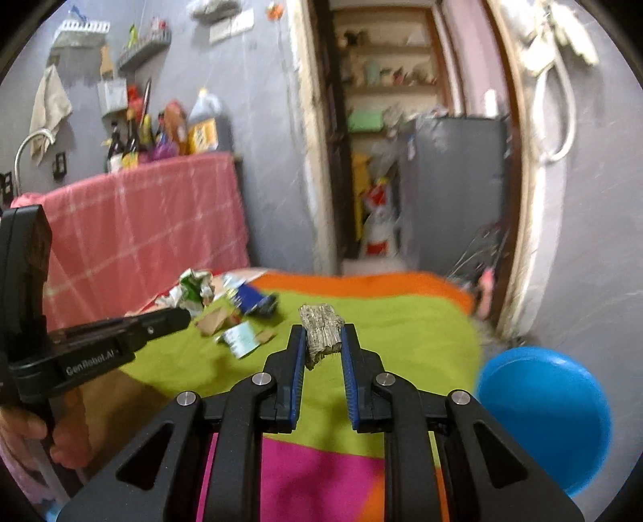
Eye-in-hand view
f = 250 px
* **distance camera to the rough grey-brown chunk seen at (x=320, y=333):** 12 cm
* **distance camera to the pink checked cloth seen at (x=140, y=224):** 36 cm
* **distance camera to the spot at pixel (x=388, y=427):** 6 cm
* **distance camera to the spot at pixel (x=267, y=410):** 7 cm
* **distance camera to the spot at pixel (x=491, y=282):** 85 cm
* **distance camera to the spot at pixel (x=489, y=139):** 78 cm
